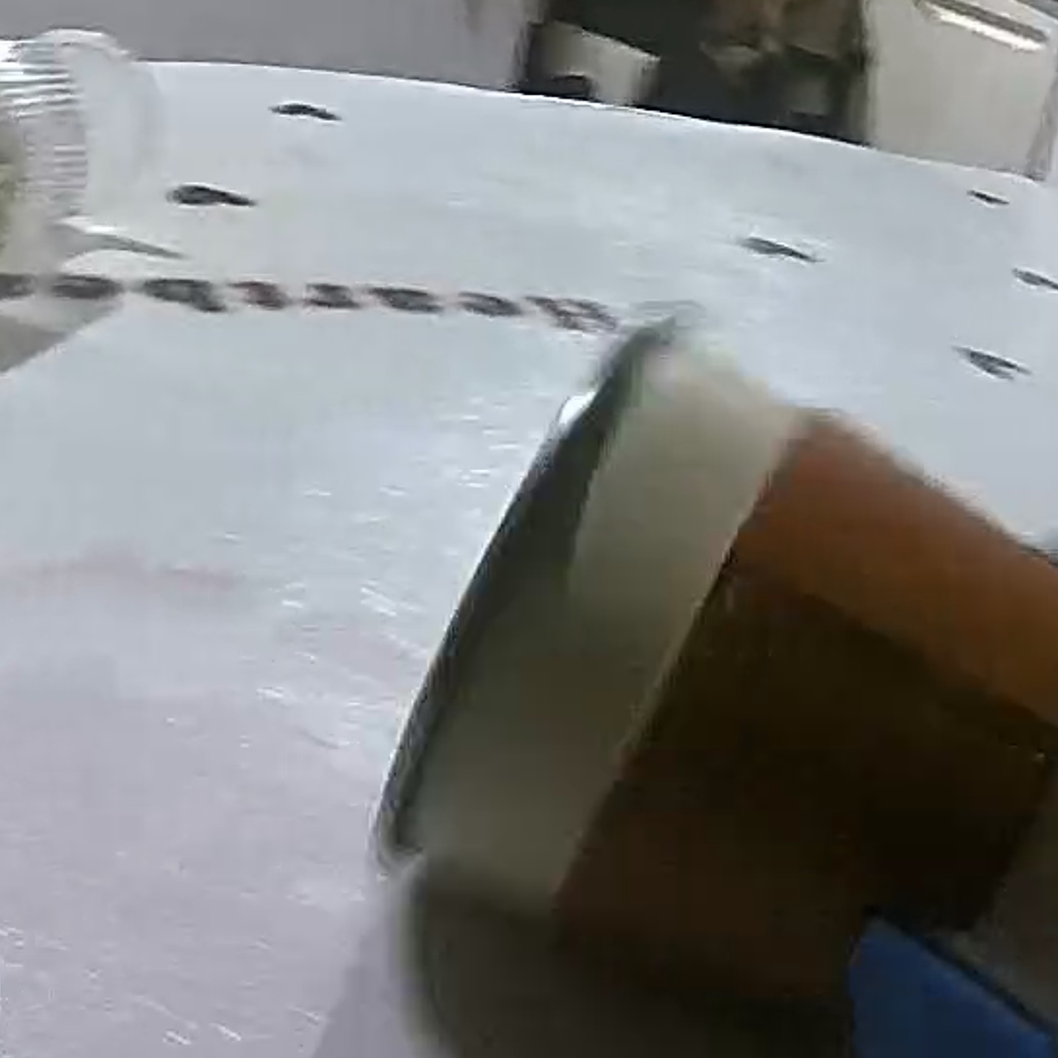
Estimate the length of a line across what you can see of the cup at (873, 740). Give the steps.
True span ≈ 6.0 cm
Edges: (739, 989), (991, 523)
Apparent span = √((991 − 739)² + (989 − 523)²) = 530 px
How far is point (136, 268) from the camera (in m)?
0.41
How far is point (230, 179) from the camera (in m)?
0.51
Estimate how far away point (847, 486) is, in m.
0.15
